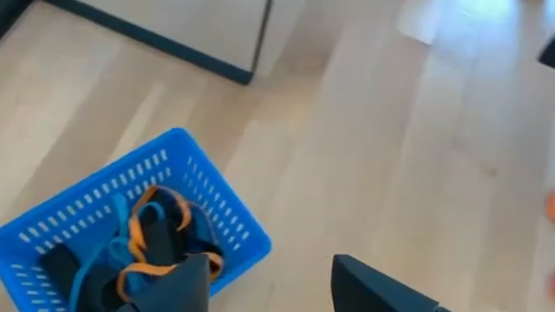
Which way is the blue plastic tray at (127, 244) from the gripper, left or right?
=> left
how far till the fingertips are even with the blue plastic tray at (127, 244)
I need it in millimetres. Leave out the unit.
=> 158
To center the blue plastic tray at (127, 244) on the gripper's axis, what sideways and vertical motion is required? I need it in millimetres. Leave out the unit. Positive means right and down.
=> [-87, 68]
